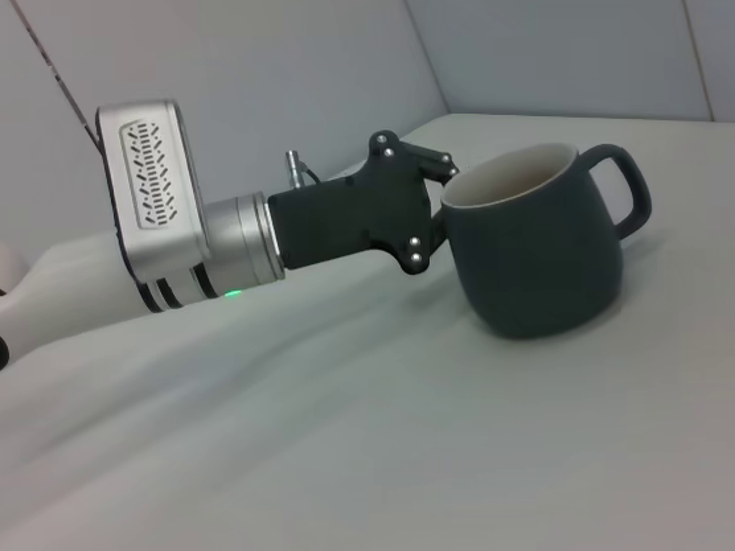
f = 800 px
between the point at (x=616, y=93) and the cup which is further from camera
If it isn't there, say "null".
The point at (x=616, y=93).
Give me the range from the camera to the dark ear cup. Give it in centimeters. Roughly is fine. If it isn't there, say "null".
null
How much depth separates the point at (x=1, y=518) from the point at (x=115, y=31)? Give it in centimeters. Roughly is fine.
Around 26 cm.
